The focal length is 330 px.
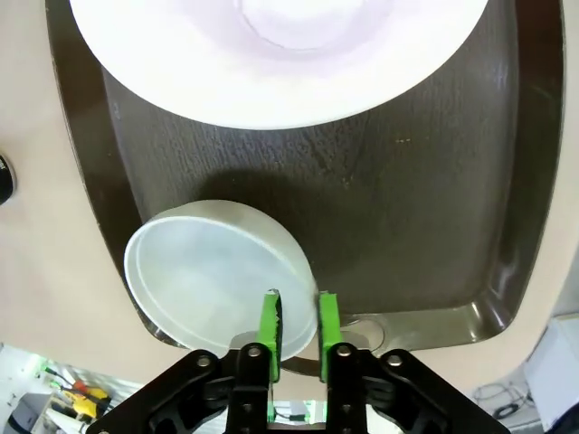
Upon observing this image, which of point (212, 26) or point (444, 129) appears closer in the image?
point (212, 26)

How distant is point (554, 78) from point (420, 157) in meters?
0.094

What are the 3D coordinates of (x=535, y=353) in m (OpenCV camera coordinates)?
(1.438, 0.776, 1.472)

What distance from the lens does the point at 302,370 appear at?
0.745ft

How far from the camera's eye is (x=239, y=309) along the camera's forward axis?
189 millimetres

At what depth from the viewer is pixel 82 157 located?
17.0cm

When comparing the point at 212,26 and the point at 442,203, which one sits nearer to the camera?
the point at 212,26

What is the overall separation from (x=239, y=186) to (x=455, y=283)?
167 mm

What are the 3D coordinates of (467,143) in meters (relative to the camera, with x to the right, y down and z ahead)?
(0.100, -0.047, 0.169)

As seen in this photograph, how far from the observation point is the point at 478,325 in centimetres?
21.5

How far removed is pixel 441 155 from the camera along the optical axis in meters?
0.175

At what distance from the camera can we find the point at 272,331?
116 mm

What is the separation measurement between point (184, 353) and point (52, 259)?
0.527 feet

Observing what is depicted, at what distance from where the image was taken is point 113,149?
0.616 ft

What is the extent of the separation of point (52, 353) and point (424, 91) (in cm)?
53.3

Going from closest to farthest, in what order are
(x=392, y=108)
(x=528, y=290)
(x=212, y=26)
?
(x=212, y=26), (x=392, y=108), (x=528, y=290)

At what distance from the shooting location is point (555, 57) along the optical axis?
0.380ft

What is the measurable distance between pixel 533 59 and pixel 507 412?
8.851ft

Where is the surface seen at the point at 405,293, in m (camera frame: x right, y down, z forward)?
(0.081, 0.051, 0.227)

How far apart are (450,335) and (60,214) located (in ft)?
1.078

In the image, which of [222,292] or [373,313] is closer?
[222,292]

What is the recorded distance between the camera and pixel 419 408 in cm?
8.3

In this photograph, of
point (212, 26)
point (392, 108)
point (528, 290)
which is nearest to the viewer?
point (212, 26)
